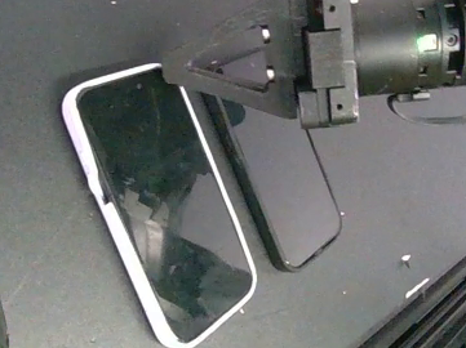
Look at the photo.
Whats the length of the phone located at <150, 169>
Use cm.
15.2 cm.
